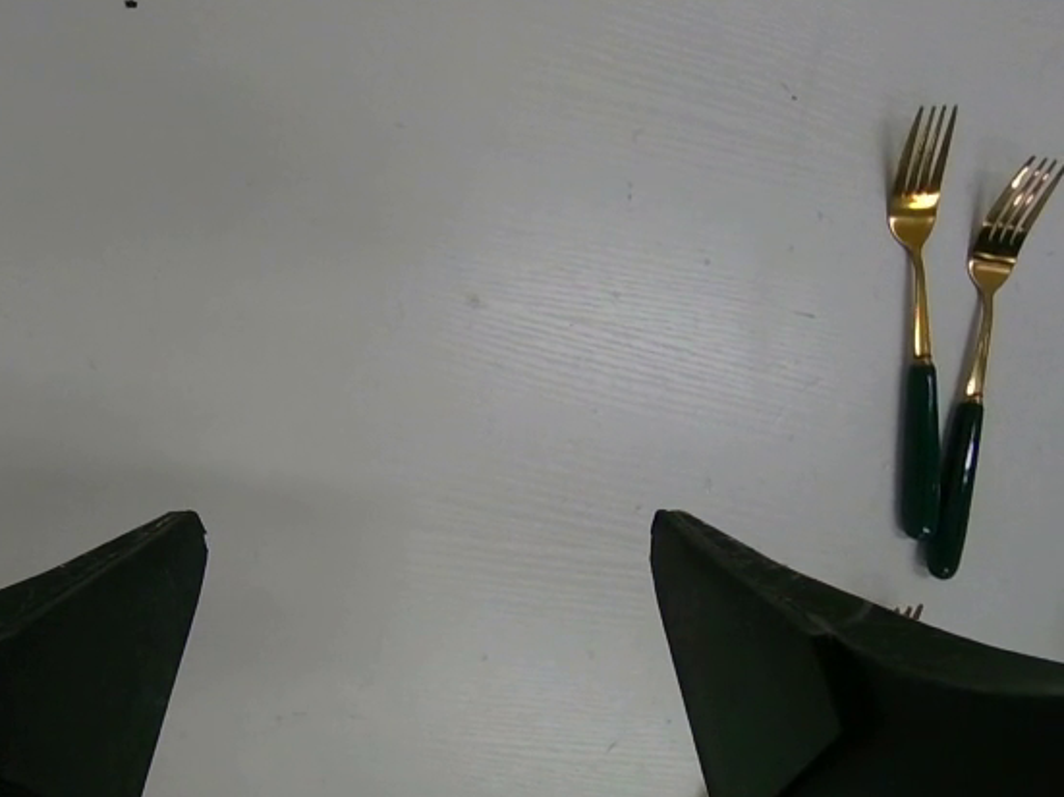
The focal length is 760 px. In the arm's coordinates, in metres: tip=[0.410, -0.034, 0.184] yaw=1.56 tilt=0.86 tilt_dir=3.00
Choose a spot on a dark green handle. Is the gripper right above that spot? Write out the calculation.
Dark green handle: pixel (958, 473)
Where the gripper would land: (379, 466)
Error right in the image ≈ 0.265 m
Error up in the image ≈ -0.007 m
Image right, in the arm's axes = (cos(yaw), sin(yaw)) = (cos(1.56), sin(1.56)) = (0.011, 1.000)
Image up, in the arm's axes = (-sin(yaw), cos(yaw)) = (-1.000, 0.011)
Move = error right * image right + error up * image up = 0.265 * (0.011, 1.000) + (-0.007) * (-1.000, 0.011) = (0.010, 0.265) m
Target = tip + move = (0.410, -0.034) + (0.010, 0.265) = (0.420, 0.231) m
Distance to move = sqrt(0.010^2 + 0.265^2) = 0.265 m
Lined up (within 0.02 m)? 0.265 >= 0.02, so no
